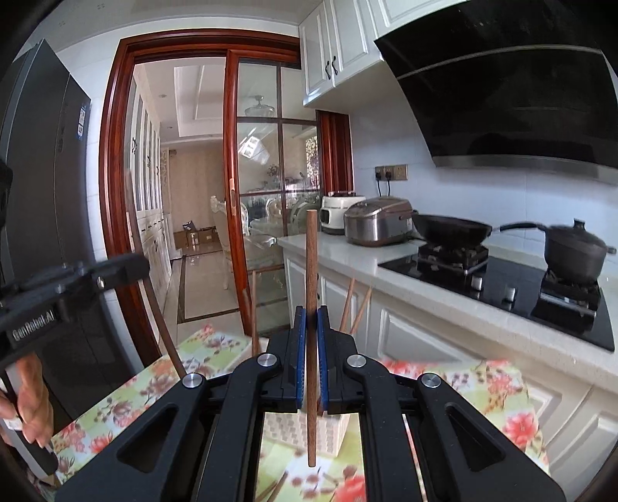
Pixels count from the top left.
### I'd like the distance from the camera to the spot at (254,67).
48.5 in

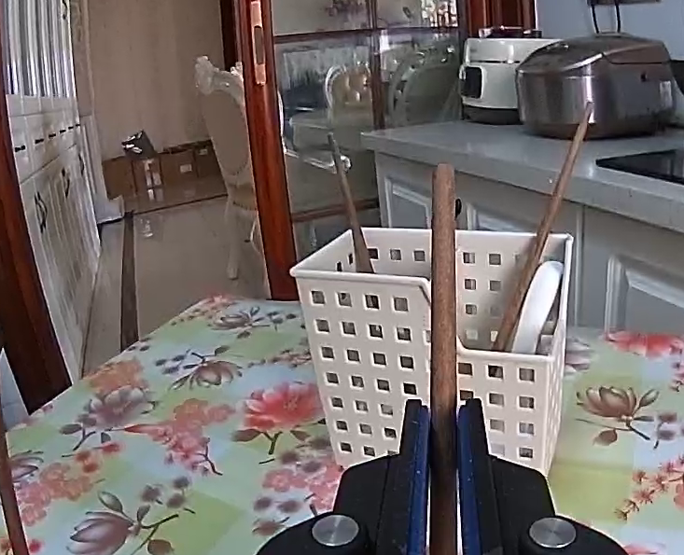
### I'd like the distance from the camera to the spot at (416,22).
63.0 in

